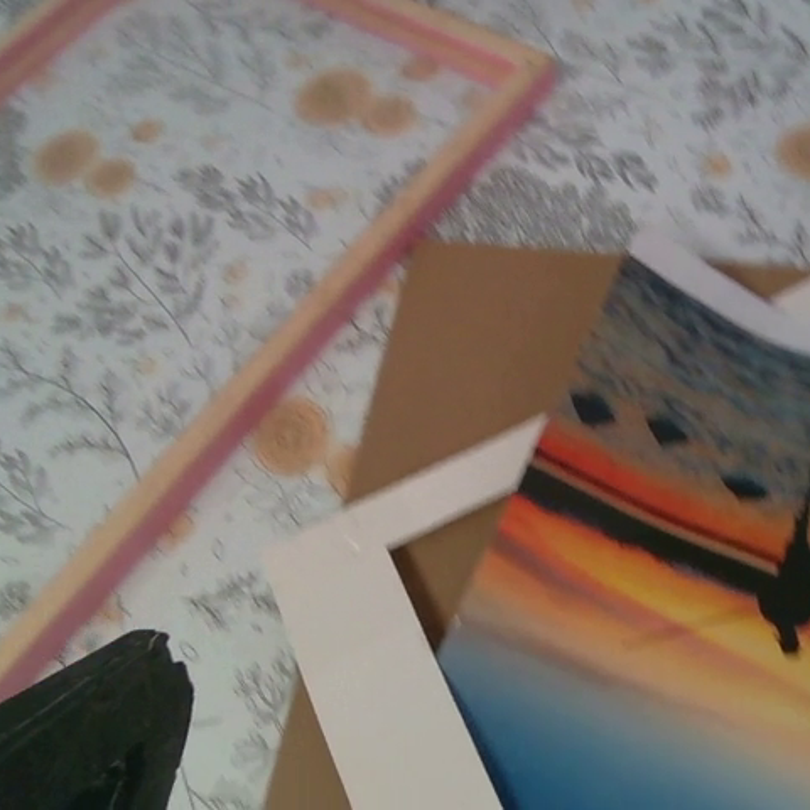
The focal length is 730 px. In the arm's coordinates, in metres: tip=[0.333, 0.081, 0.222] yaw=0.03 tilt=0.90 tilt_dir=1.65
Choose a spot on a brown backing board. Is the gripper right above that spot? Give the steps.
Brown backing board: at (500, 304)
Where the gripper would land: (560, 730)
Gap right in the image: about -0.024 m
Gap up in the image: about 0.194 m
Image right, in the arm's axes = (cos(yaw), sin(yaw)) = (cos(0.03), sin(0.03)) = (1.000, 0.030)
Image up, in the arm's axes = (-sin(yaw), cos(yaw)) = (-0.030, 1.000)
Move = gap right * image right + gap up * image up = -0.024 * (1.000, 0.030) + 0.194 * (-0.030, 1.000) = (-0.030, 0.193) m
Goal = tip + move = (0.333, 0.081) + (-0.030, 0.193) = (0.303, 0.274) m
Length of the move = sqrt((-0.030)^2 + 0.193^2) = 0.195 m
Lined up (within 0.02 m)? 0.195 >= 0.02, so no
